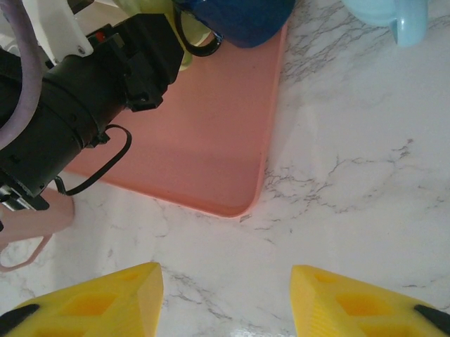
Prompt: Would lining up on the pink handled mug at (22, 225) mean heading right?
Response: No.

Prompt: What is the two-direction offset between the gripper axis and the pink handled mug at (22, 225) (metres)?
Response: 0.278 metres left and 0.151 metres down.

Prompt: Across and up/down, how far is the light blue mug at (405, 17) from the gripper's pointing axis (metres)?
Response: 0.091 metres right and 0.085 metres up.

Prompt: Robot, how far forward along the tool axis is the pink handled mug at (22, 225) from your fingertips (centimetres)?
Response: 23.6 centimetres.

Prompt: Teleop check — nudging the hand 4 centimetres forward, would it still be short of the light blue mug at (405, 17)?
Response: Yes.

